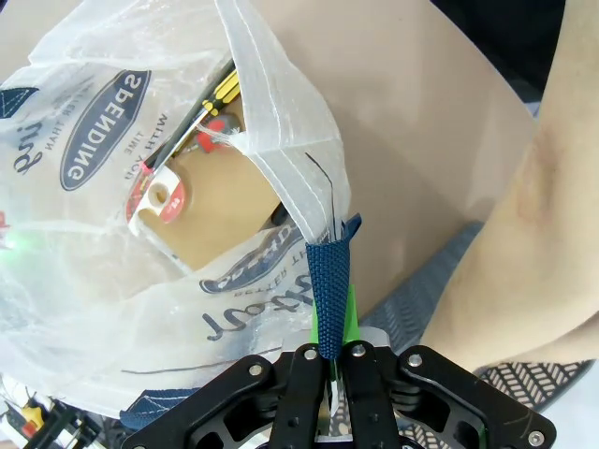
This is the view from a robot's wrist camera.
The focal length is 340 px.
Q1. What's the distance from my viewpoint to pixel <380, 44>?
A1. 0.283 m

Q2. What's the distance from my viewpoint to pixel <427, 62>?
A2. 0.284 m

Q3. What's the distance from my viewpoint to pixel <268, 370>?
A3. 0.095 m

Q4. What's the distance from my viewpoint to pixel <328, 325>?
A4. 0.107 m

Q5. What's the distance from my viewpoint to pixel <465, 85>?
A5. 0.286 m

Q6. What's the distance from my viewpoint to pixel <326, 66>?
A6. 0.291 m

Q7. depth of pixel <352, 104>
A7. 0.297 m

